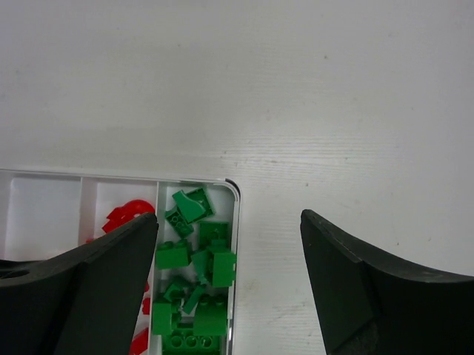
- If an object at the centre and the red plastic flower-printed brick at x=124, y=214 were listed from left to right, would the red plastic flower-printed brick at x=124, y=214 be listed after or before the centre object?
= before
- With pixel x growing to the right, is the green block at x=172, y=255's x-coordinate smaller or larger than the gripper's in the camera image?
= smaller
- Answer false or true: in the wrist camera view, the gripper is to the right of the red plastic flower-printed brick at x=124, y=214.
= true
